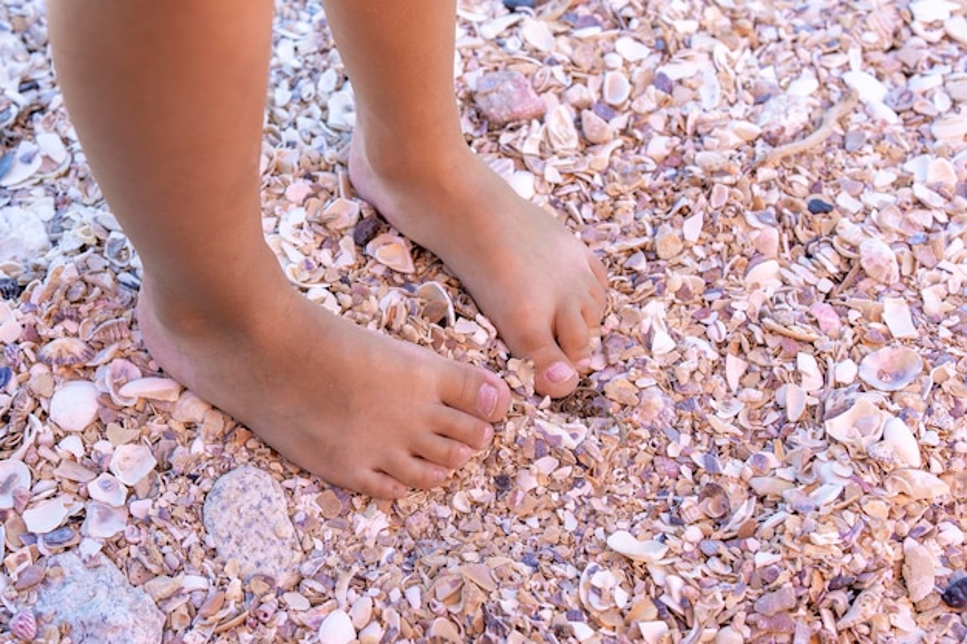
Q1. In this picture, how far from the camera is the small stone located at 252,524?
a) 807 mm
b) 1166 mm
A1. a)

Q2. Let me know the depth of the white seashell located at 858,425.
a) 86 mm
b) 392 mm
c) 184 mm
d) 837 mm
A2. d)

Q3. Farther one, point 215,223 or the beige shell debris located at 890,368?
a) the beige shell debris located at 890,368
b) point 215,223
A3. a)

